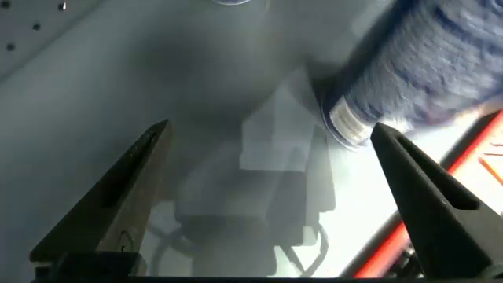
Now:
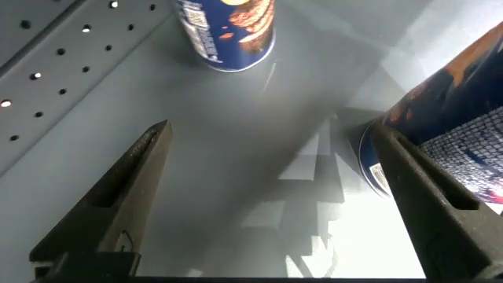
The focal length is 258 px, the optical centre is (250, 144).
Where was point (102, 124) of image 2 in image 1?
[103, 38]
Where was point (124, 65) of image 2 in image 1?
out of view
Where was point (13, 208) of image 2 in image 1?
[12, 109]
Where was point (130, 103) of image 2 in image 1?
[132, 21]
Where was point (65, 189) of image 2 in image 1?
[64, 95]
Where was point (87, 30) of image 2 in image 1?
out of view
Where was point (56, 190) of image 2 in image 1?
[56, 96]
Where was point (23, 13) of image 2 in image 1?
out of view
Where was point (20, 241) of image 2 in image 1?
[18, 139]
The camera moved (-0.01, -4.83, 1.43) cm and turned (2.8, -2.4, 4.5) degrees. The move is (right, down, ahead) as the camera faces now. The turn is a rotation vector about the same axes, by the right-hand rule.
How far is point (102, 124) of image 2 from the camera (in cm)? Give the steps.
In image 1: (103, 38)
Lens distortion: small
Without the rotation = (103, 38) rotated by (-2.8, 2.4, -4.5) degrees = (112, 66)
Parallax in y = 66 − 124 = -58 px
Pixels from centre = 66 − 144 = -78 px
Depth = (focal length × move down − pixels from centre × move ahead) / parallax = (258 × (-4.83) − (-78) × 1.43) / (-58) = (-1246.14 − (-111.54)) / (-58) = -1134.6 / (-58) = 19.6 cm
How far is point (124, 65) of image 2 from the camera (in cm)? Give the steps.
In image 1: out of view, so can't triangulate
Estimated depth ≈ 20.3 cm
